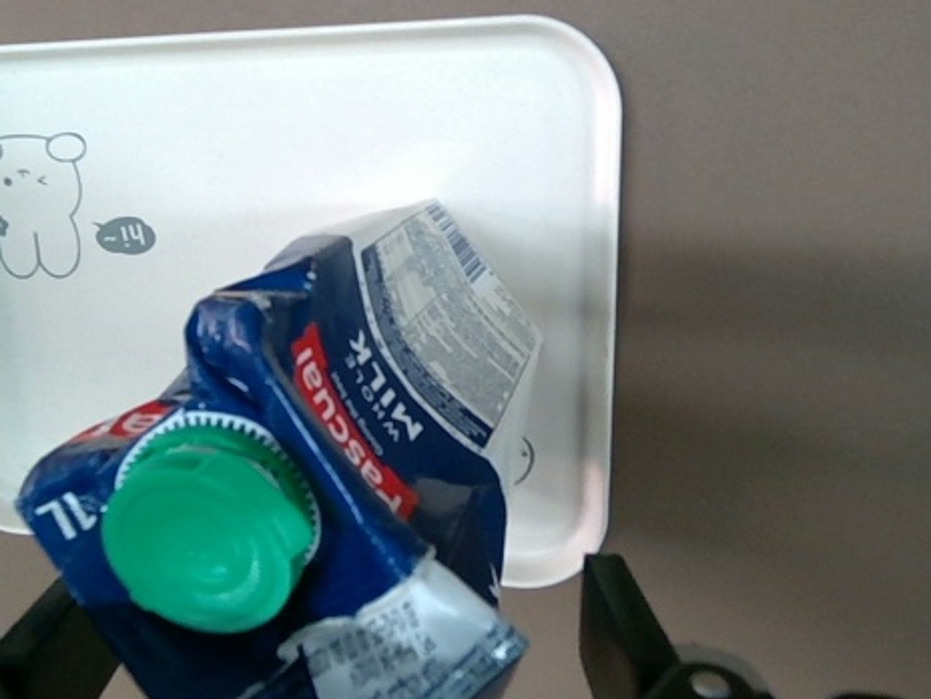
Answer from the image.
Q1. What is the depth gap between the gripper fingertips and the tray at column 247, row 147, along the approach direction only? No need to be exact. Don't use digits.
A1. sixteen centimetres

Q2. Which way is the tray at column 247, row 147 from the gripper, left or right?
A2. left

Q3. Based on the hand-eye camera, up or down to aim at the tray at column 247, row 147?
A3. up

